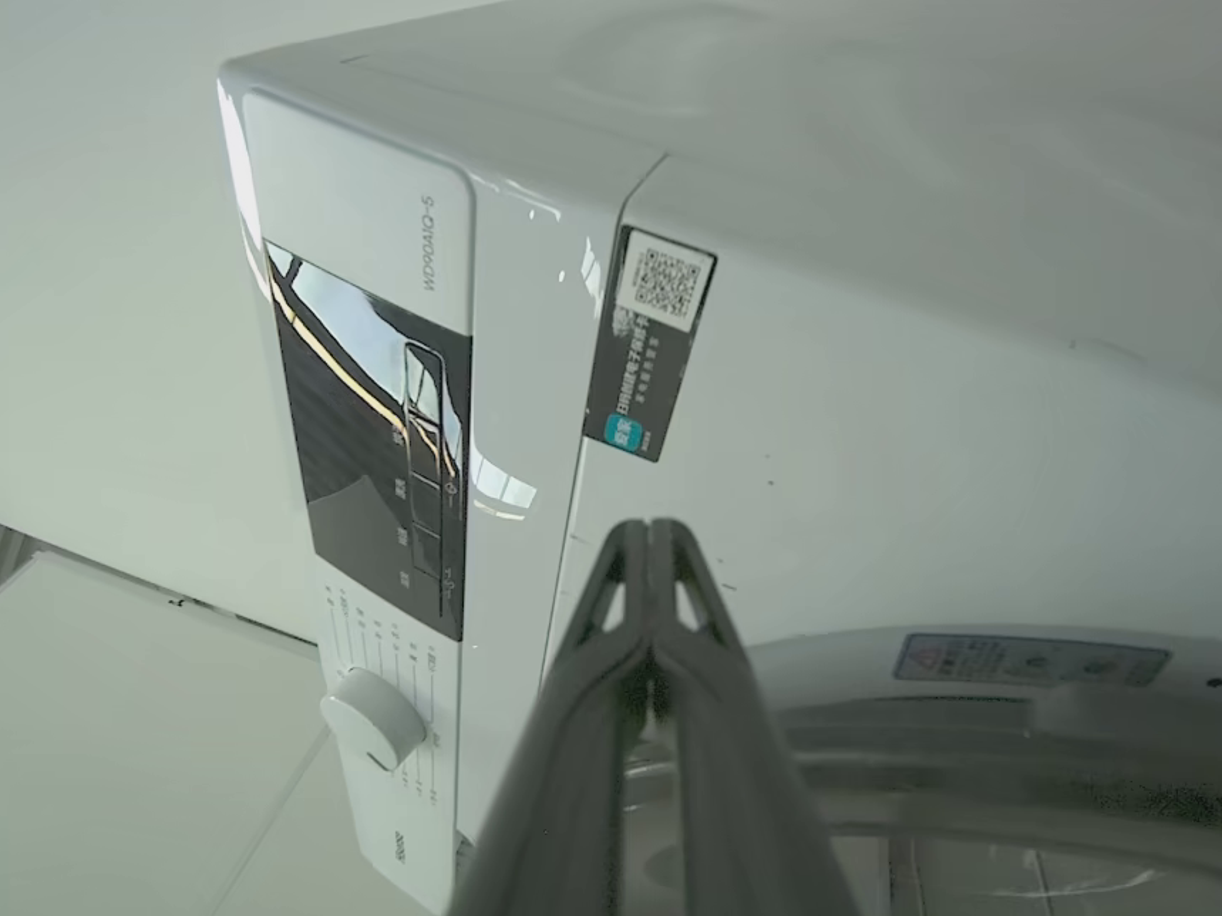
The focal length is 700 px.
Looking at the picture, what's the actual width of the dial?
Best guess: 53 mm.
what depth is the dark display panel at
263 mm, roughly.
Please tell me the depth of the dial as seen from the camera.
Estimated at 361 mm.
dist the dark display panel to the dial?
About 175 mm.
